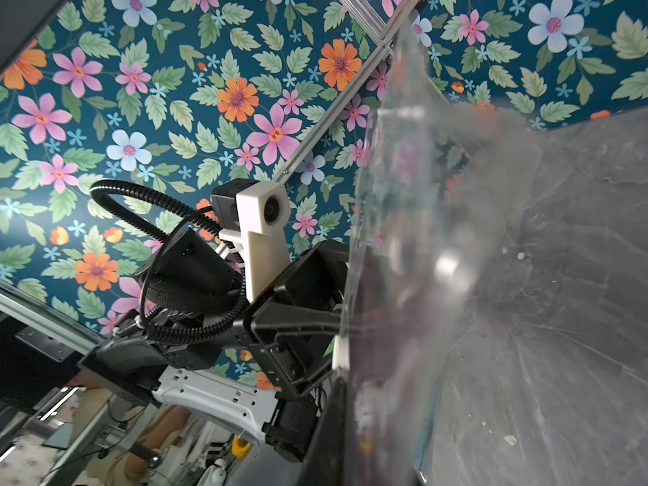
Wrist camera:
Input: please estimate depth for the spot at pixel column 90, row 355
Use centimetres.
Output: Around 43.5 centimetres
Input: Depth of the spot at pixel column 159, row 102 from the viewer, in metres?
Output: Around 0.684 metres
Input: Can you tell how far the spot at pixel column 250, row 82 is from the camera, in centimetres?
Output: Around 70.0 centimetres
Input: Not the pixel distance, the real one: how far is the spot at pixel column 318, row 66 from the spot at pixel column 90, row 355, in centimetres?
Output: Around 72.6 centimetres
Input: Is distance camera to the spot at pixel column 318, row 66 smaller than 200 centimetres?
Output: Yep
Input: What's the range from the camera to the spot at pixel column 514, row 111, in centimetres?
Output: Around 60.6 centimetres
